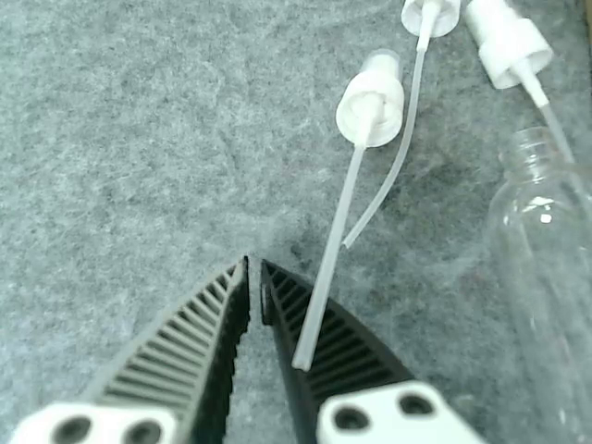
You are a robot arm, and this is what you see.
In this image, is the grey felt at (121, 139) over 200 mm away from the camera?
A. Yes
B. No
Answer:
B
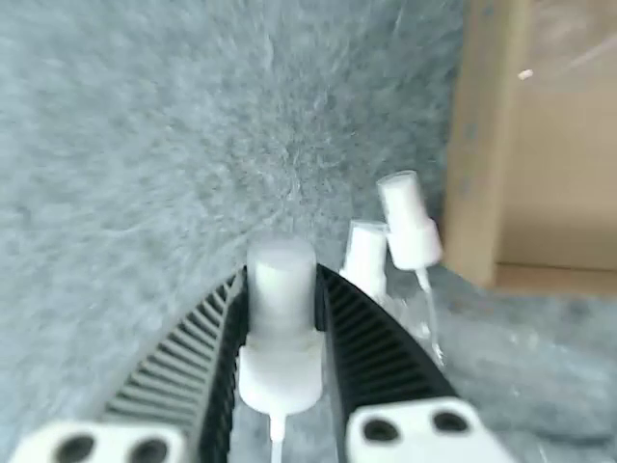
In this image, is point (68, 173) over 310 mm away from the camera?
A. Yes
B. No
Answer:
B
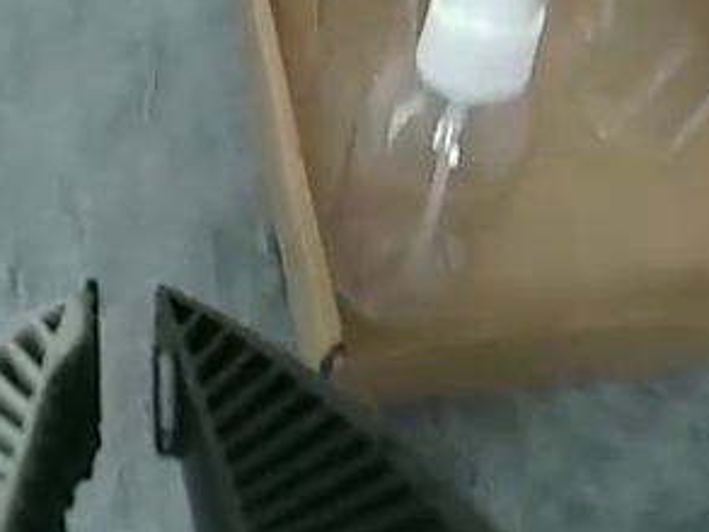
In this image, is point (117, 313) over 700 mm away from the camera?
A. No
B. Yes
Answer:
A
